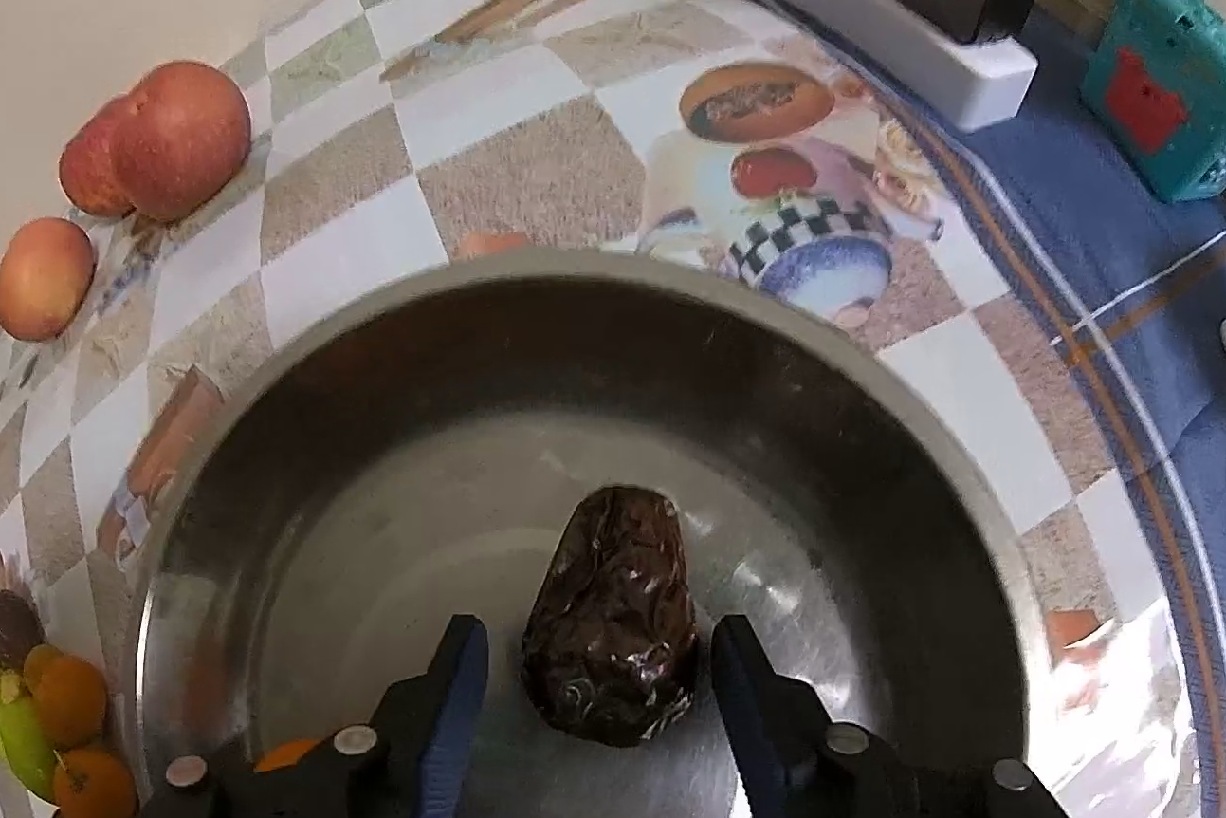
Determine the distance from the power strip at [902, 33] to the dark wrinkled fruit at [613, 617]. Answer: ~22.4 cm
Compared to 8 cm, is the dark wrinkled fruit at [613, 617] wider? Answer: No
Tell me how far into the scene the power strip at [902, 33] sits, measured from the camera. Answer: Approximately 14.4 cm.
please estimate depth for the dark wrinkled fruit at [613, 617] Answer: Looks like 10.7 cm.
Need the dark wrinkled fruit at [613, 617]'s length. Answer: It comes to about 5.4 cm.
